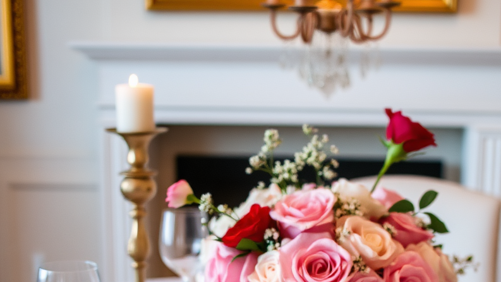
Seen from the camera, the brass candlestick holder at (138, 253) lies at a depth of 1.59 m.
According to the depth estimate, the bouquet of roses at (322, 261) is 1.07 m from the camera.
